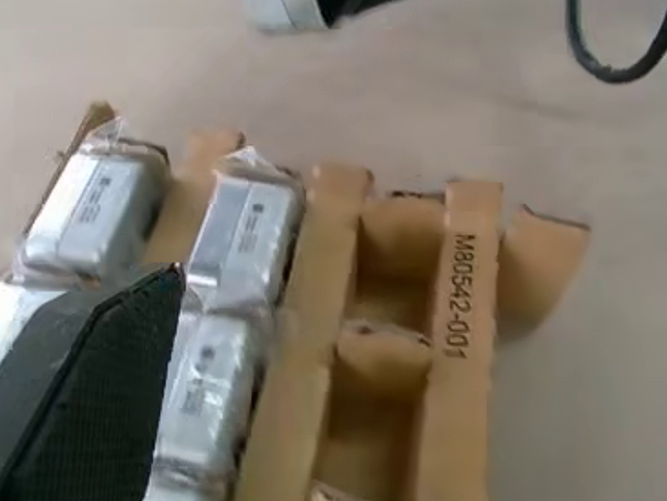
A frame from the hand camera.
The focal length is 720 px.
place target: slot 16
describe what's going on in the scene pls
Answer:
A brown cardboard divider sits on a pale surface, with silver units in clear plastic wrap on the left and empty slots on the right. A dark, ridged gripper finger reaches in from the lower left. Part of a black cable shows at the top right.
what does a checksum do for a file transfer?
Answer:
It lets you check whether the data got corrupted or changed along the way.
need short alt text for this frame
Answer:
Plastic-wrapped silver units in a partly empty cardboard divider on a pale surface.
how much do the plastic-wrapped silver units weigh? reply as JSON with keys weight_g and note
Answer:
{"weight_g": null, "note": "can't tell weight from a photo"}
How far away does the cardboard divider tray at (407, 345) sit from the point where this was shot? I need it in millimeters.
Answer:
191 millimeters
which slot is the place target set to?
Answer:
Slot 16
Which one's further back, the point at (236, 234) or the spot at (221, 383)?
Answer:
The point at (236, 234)
